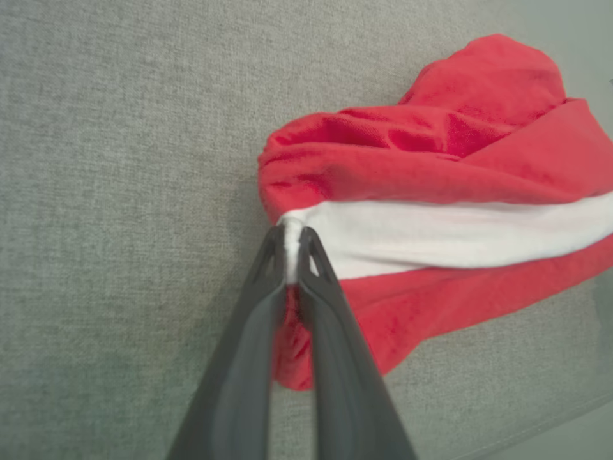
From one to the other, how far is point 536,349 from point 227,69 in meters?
0.239

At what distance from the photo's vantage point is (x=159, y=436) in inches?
3.94

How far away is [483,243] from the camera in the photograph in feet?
0.475

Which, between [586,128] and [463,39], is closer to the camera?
[586,128]

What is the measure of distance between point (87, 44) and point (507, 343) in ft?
0.836

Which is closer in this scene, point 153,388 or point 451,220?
point 153,388

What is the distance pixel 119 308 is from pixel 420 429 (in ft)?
0.479

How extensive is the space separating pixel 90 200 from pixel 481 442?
221 mm

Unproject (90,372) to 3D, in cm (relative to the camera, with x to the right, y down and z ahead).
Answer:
(-6.8, 4.5, 9.3)

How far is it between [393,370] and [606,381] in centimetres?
22.2

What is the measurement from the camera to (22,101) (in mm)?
95

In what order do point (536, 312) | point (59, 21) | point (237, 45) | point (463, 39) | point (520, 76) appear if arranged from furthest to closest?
point (463, 39) > point (536, 312) > point (520, 76) > point (237, 45) > point (59, 21)

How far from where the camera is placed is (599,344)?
243 millimetres

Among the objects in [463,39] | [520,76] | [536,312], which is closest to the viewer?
[520,76]

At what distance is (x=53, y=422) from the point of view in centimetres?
8.7

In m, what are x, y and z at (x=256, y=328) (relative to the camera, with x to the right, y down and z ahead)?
(-0.011, 0.021, 0.067)

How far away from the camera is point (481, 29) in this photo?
0.276m

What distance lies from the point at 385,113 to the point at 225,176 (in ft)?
0.226

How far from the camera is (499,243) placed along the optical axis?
148 millimetres

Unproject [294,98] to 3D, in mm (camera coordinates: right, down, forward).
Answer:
(-6, -64, 148)

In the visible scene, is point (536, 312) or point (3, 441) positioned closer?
point (3, 441)

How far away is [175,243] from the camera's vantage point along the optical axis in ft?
0.362

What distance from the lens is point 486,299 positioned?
0.163 m
